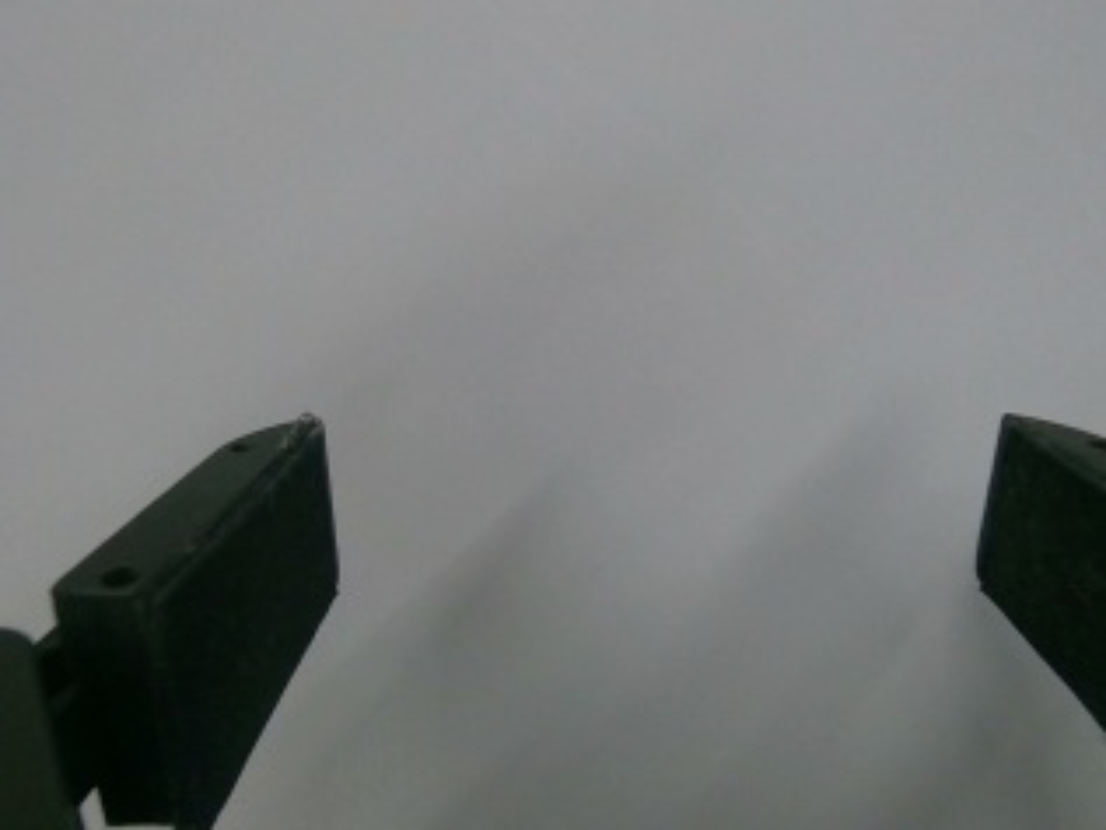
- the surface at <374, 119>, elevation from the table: 0 mm
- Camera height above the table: 121 mm
